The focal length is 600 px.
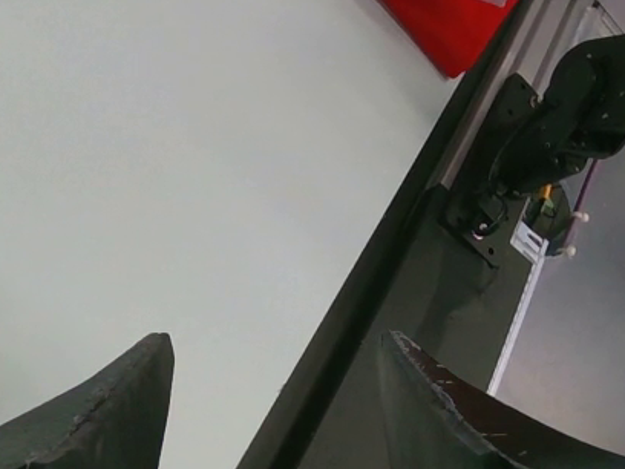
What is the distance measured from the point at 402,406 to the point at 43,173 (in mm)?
283

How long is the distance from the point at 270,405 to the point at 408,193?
0.215 metres

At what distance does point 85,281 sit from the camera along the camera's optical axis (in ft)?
1.096

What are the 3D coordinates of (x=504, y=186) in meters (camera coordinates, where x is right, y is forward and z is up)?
(0.165, 0.528, 0.041)

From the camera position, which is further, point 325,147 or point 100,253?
point 325,147

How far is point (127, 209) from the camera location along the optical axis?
1.182 feet

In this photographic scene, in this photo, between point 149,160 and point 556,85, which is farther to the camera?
point 556,85

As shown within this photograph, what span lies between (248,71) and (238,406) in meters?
0.236

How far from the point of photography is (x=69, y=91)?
0.360 meters

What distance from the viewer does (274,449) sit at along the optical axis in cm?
37.3

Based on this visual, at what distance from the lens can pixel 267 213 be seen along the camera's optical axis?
16.31 inches

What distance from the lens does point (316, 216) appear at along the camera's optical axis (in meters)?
0.436

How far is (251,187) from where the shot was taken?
41.3 cm

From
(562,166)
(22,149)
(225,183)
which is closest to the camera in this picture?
(22,149)

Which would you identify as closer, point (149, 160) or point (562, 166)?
point (149, 160)

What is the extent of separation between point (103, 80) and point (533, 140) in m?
0.328

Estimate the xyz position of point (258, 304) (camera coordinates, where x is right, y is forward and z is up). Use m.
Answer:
(-0.036, 0.392, -0.046)

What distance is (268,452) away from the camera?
1.216ft

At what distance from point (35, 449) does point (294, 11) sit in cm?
45.0

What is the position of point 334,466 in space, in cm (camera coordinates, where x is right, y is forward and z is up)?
(1.5, 38.5, -15.3)

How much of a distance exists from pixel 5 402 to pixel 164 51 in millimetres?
243

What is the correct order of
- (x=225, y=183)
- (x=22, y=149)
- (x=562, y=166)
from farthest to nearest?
1. (x=562, y=166)
2. (x=225, y=183)
3. (x=22, y=149)

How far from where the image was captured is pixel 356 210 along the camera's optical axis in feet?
1.502
